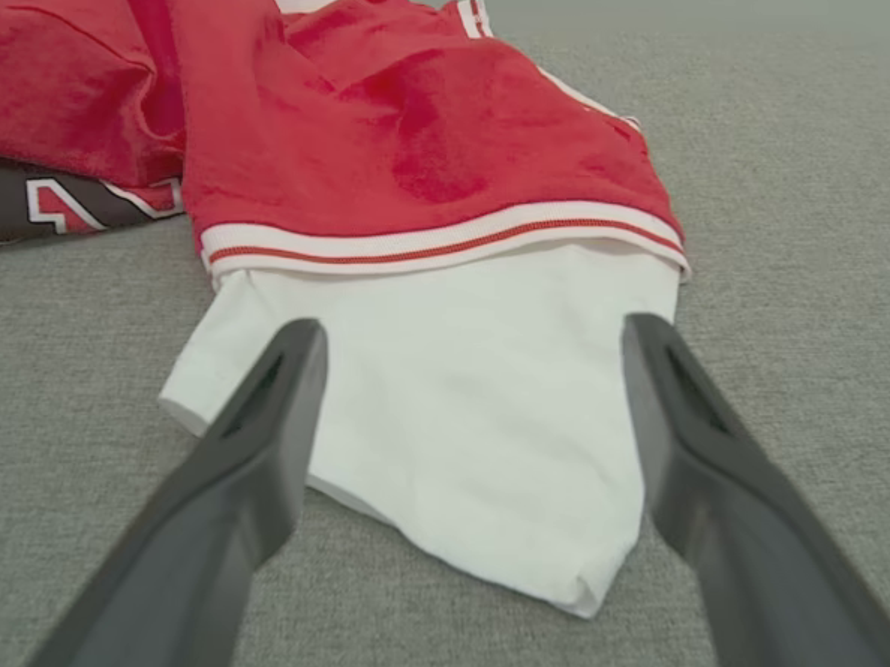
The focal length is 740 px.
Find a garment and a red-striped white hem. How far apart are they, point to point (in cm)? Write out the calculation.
Garment: at (423, 198), depth ≈ 26.2 cm
Red-striped white hem: at (556, 221), depth ≈ 24.2 cm
Gap in the image plane ≈ 4.5 cm
Depth gap = 26.2 - 24.2 = 2.0 cm
Total distance = √(gap in the image plane² + depth gap²) = √(4.5² + 2.0²) = 4.9 cm
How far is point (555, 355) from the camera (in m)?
0.221
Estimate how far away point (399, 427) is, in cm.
19.8
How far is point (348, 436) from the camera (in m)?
0.194
